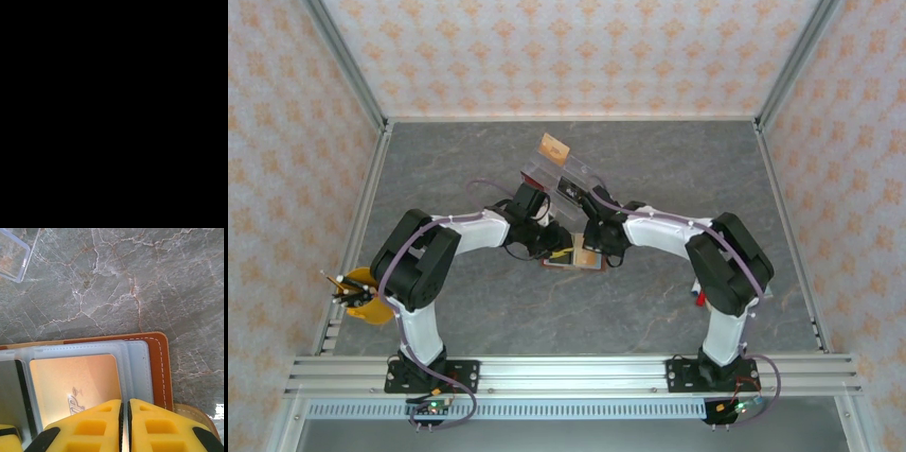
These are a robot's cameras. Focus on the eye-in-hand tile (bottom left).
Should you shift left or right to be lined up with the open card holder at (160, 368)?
That's right.
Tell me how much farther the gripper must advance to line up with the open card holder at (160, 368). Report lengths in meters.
Around 0.009 meters forward.
